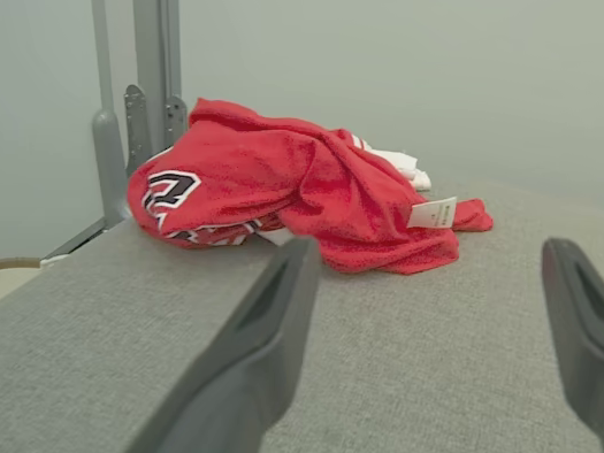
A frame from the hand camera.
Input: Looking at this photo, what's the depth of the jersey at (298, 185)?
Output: 341 mm
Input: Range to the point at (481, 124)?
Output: 775 mm
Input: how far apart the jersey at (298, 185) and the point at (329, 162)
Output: 23 mm
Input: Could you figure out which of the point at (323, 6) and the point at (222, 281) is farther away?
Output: the point at (323, 6)
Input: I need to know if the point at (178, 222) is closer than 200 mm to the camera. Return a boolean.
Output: false
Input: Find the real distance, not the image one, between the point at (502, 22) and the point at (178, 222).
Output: 568 mm
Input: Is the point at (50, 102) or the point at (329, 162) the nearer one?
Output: the point at (329, 162)
